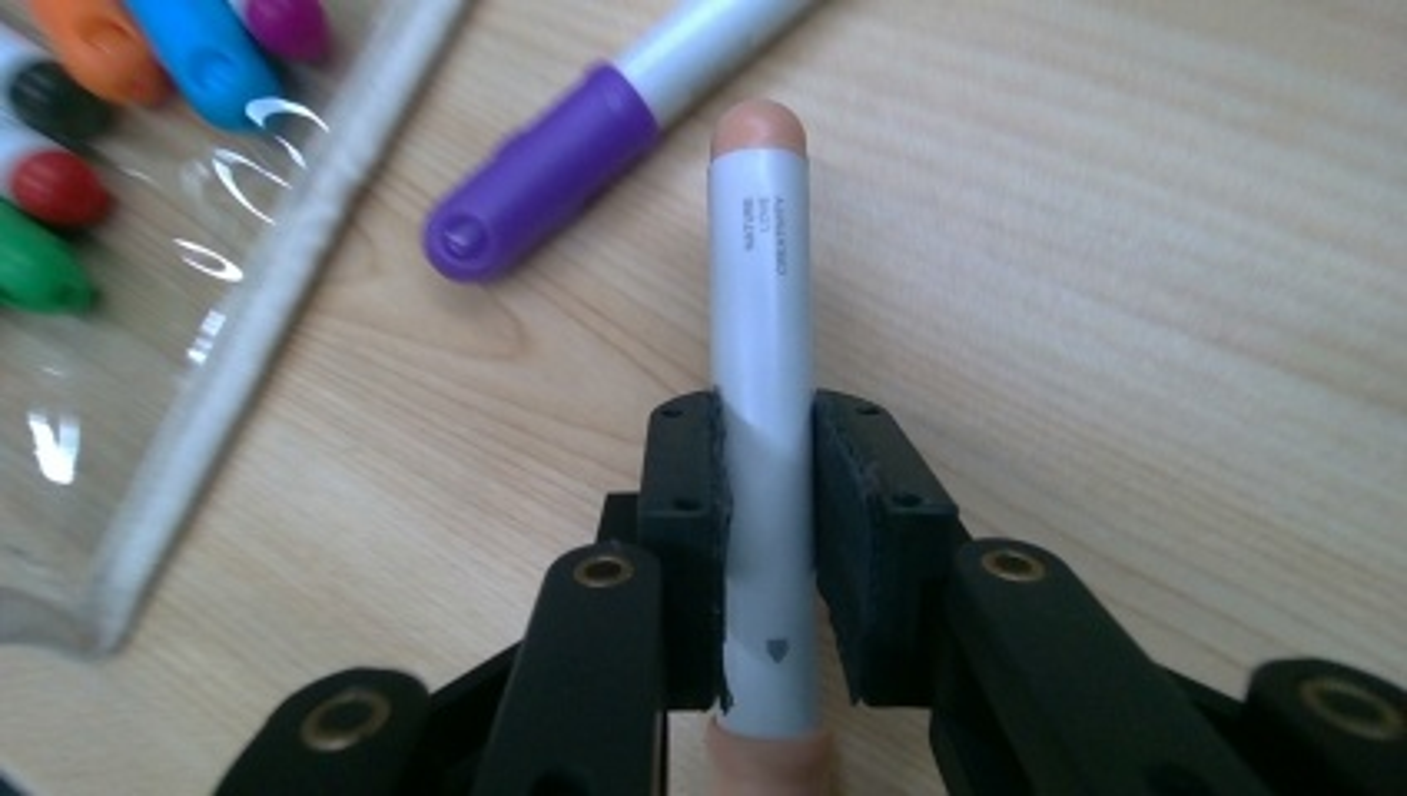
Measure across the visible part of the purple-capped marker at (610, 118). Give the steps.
Physical size ≈ 1.8 cm
Edge pixels: (578, 81), (646, 158)
Size in the image = √((646 - 578)² + (158 - 81)²) = 103 px
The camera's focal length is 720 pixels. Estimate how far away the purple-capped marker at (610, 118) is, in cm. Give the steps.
Depth = focal length · physical size / size in the image = 720 · 1.8 / 103 = 12.6 cm
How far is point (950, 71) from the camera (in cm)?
13.5
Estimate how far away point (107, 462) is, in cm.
14.3
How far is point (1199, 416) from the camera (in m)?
0.12
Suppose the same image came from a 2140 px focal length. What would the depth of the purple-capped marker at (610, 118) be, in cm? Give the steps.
Depth = focal length · physical size / size in the image = 2140 · 1.8 / 103 = 37.4 cm
